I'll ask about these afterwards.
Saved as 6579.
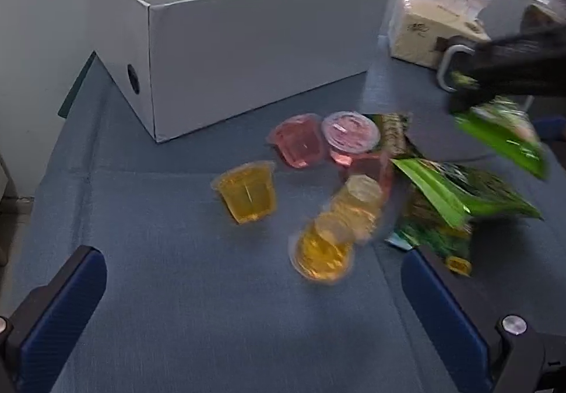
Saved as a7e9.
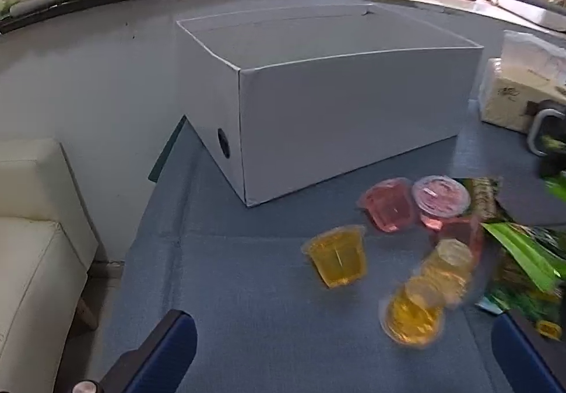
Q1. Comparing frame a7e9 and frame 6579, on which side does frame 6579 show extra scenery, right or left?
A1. Right

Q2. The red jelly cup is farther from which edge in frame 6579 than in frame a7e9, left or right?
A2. Right

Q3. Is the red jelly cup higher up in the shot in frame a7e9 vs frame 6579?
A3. No

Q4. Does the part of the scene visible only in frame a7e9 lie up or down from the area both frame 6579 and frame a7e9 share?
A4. Up

